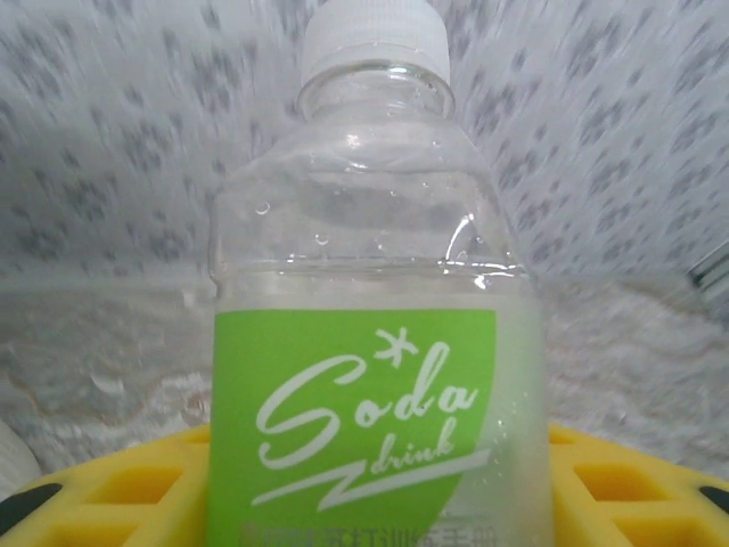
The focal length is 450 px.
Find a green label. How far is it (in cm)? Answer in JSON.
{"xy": [350, 413], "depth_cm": 5.6}
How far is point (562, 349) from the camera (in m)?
0.542
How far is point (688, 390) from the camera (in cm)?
54.8
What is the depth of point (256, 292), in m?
0.063
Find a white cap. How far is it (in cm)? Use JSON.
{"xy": [347, 31], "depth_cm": 10.1}
